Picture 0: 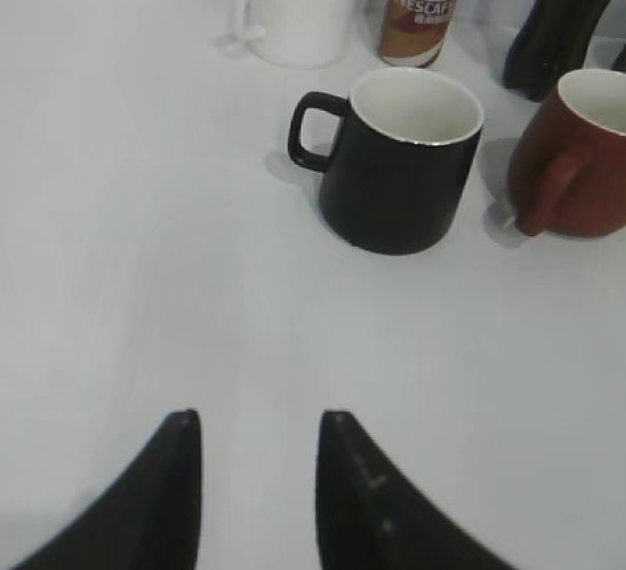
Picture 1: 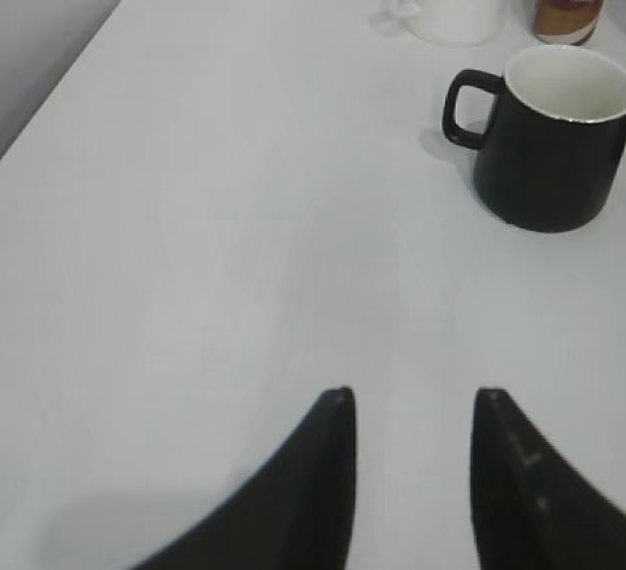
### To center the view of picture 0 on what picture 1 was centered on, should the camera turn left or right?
left

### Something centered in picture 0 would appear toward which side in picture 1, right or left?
right

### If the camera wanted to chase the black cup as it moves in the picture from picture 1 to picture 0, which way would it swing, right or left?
left

